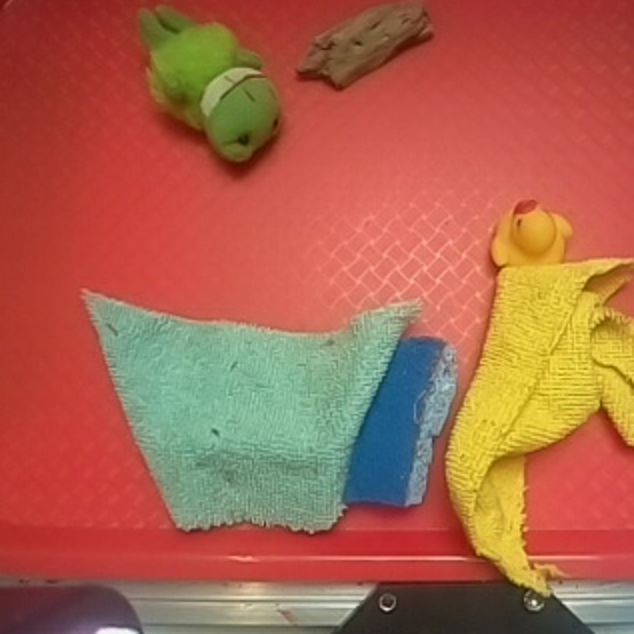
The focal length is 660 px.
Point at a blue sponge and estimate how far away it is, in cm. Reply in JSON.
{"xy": [407, 421], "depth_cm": 27.7}
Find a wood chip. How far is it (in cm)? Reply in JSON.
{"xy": [367, 43], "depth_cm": 30.5}
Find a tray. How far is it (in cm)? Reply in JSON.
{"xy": [397, 535], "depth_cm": 28.6}
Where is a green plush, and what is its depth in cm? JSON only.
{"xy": [215, 83], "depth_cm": 28.4}
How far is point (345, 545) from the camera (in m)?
0.284
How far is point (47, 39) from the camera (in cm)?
31.4
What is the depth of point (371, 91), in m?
0.307
